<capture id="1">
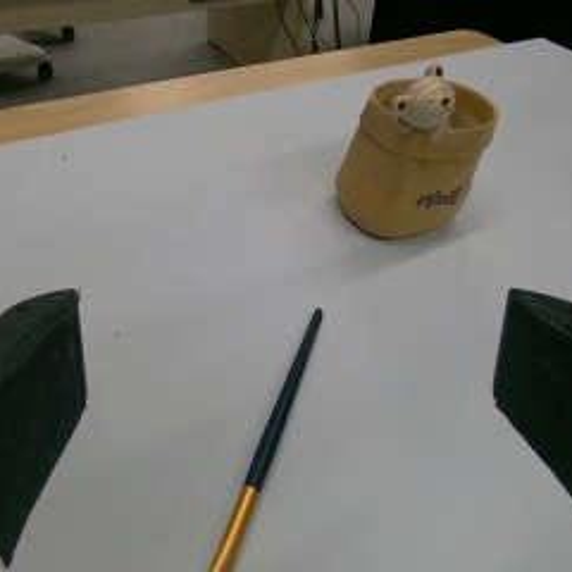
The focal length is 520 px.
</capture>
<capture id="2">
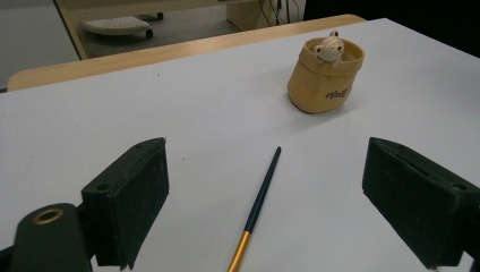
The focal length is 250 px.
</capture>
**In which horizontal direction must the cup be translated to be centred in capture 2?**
left

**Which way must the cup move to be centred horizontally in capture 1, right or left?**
left

